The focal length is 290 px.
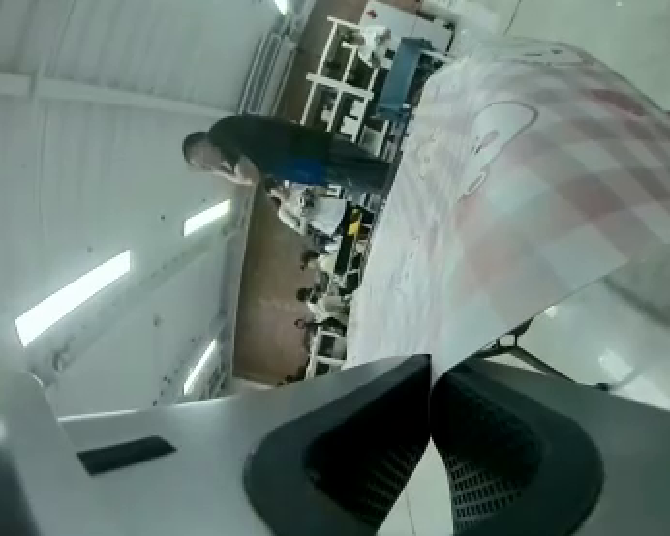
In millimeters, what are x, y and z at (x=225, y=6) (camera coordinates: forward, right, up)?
(1903, -1071, 2045)

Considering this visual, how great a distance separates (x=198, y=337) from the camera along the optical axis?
373.9cm

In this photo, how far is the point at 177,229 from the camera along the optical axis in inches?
110.37

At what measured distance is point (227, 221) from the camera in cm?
336.8

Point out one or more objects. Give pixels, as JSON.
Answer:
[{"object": "sheet", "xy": [527, 180]}]

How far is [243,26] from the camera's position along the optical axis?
2143 millimetres

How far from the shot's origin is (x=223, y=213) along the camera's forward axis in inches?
128.18

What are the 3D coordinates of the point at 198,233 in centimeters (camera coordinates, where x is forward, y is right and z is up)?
(306.9, -141.7, 32.1)

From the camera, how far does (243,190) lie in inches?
131.55

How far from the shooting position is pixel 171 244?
9.233 ft

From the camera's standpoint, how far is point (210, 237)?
127.48 inches
